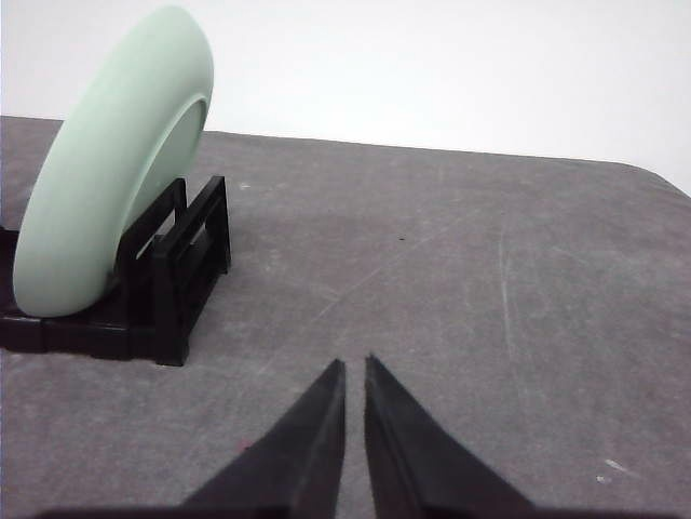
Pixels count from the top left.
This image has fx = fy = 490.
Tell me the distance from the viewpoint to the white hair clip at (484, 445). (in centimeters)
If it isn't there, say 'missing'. missing
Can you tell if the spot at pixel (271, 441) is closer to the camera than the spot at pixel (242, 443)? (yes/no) yes
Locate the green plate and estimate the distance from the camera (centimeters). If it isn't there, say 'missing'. (113, 174), 22.4 centimeters
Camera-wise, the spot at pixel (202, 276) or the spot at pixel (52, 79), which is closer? the spot at pixel (202, 276)
